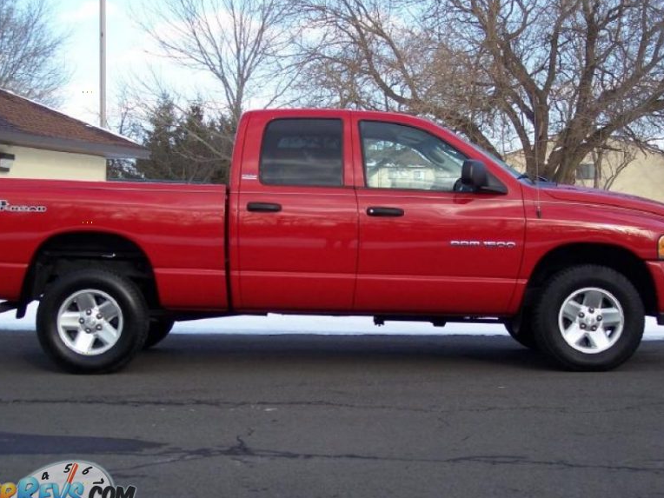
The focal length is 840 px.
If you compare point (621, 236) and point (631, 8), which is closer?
point (621, 236)

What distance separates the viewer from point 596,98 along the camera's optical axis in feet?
59.0

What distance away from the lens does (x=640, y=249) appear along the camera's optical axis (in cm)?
653

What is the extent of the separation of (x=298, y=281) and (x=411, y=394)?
1230 mm

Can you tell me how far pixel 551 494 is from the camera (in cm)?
417

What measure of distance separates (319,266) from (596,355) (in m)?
2.32

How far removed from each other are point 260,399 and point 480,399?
5.16ft

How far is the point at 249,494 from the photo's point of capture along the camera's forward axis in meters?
4.17

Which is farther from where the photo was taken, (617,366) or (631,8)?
(631,8)

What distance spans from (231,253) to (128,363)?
1.28 meters

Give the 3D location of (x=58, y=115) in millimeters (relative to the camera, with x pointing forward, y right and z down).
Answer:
(20958, -6886, -3372)

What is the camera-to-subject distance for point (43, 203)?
6493mm

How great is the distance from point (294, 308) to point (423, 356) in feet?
5.19

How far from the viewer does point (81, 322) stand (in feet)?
21.6

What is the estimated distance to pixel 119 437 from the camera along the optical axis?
16.6ft

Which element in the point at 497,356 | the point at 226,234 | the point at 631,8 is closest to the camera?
the point at 226,234

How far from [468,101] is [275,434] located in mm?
14166

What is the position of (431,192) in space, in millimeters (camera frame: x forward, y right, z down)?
(6560, 780, -443)

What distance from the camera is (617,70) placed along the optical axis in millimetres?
17839

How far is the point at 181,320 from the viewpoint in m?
7.36

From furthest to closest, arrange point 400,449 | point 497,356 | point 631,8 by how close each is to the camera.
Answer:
point 631,8 → point 497,356 → point 400,449

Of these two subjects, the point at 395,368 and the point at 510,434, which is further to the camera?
the point at 395,368

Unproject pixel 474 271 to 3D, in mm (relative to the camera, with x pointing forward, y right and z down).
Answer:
(6514, 1110, 175)
